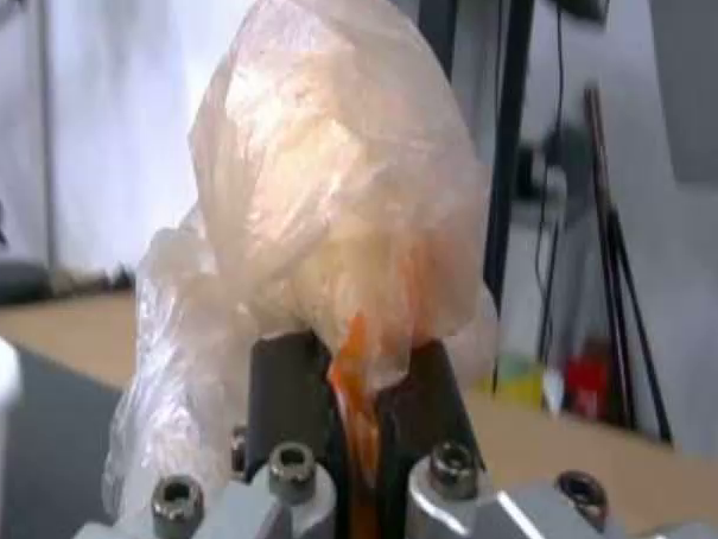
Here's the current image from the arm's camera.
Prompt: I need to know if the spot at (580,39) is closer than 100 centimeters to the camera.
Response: nope

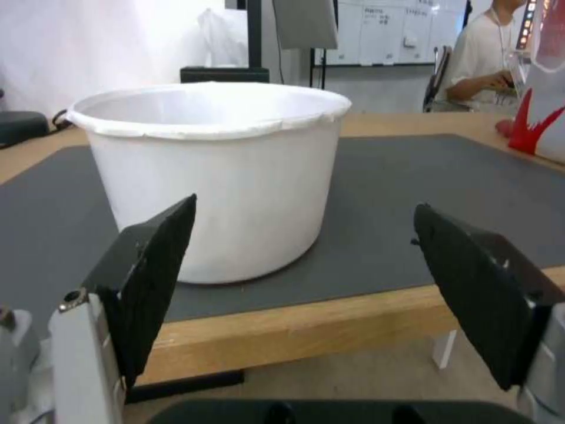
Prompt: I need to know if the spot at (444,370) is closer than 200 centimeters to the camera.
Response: yep

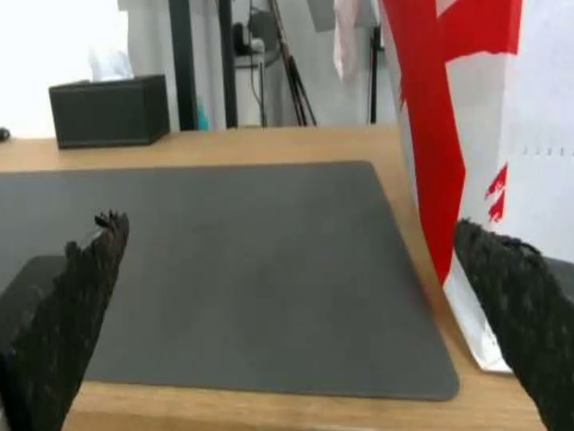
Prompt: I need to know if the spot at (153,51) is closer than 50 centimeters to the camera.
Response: nope

